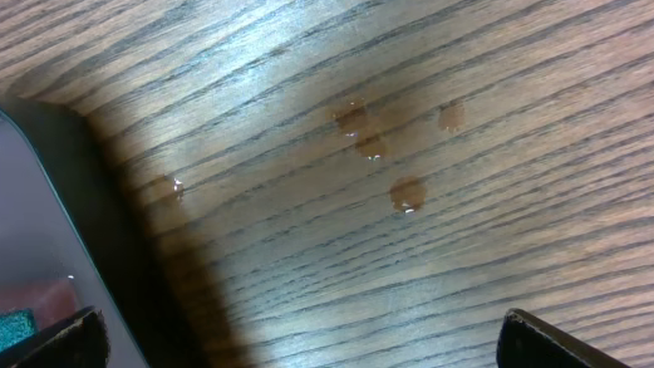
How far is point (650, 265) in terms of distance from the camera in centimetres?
16.1

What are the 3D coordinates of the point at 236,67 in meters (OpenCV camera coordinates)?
(-0.031, -0.040, 0.138)

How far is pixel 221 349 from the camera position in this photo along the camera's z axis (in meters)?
0.167

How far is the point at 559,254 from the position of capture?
15.9cm

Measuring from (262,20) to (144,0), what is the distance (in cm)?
4.0

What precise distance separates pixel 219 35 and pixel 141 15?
2.7 cm

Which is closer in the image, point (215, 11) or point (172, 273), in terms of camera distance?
point (215, 11)

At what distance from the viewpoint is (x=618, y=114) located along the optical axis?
146mm

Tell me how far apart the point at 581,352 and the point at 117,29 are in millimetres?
154

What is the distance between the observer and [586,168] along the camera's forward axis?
0.494 ft

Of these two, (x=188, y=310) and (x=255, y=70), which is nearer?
(x=255, y=70)

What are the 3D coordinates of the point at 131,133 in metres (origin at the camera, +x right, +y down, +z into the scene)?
(-0.071, -0.018, 0.142)

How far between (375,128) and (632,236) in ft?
0.344

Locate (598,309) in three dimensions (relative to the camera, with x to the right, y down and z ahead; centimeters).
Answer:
(10.6, 4.9, 16.6)

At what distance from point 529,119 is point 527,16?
34 millimetres

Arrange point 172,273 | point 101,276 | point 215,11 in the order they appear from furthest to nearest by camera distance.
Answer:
point 172,273, point 215,11, point 101,276

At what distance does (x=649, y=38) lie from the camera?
0.140 metres

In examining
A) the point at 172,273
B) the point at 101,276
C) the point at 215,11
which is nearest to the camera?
the point at 101,276

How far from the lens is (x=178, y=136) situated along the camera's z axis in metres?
0.143

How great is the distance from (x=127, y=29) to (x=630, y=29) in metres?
0.168

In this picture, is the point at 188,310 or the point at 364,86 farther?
the point at 188,310

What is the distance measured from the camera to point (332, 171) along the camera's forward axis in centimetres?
14.8

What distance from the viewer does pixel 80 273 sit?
0.153 meters
